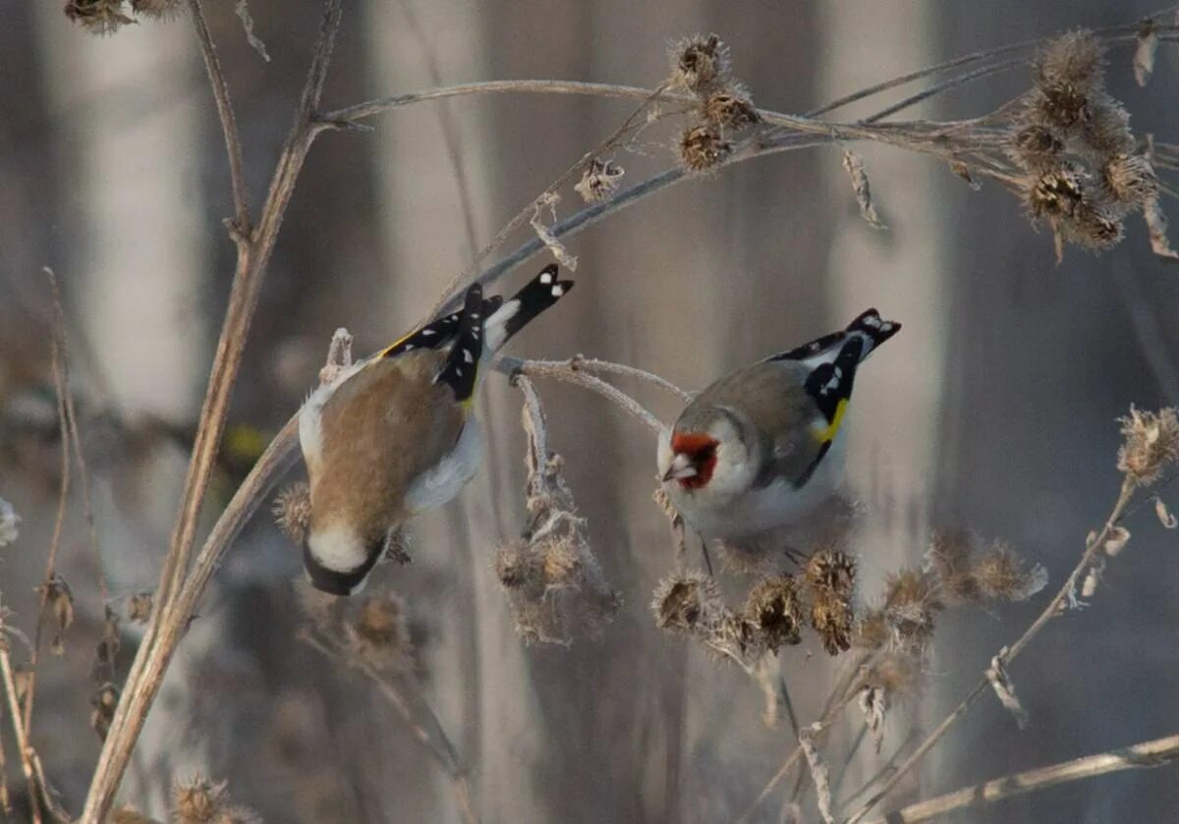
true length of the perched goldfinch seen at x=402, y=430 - 11.5 centimetres.
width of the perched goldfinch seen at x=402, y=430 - 5.0 centimetres.
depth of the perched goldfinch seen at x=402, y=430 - 46.6 centimetres.
